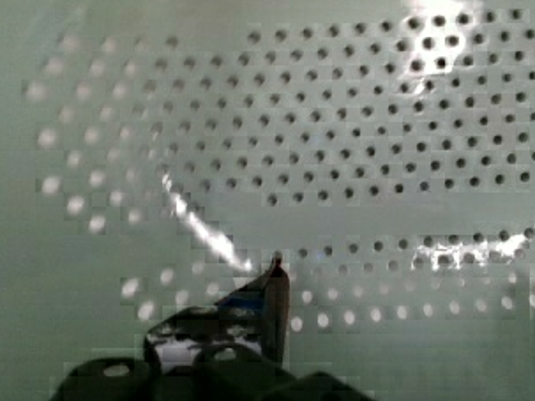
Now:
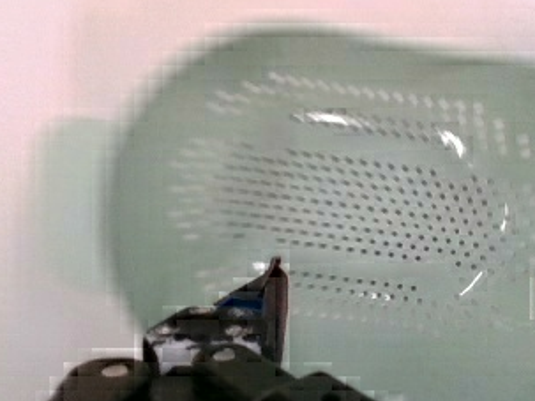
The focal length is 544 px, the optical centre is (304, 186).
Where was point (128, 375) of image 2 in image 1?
on the gripper
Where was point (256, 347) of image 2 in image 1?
on the gripper
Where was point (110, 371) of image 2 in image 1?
on the gripper
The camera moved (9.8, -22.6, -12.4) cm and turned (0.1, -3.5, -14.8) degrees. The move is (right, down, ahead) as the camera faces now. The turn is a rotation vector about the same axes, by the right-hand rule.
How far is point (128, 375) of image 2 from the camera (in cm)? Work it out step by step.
Same point in image 1: it moves with the camera, so can't triangulate
Depth ≈ 9.6 cm
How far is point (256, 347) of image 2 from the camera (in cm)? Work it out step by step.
Same point in image 1: it moves with the camera, so can't triangulate
Depth ≈ 11.0 cm
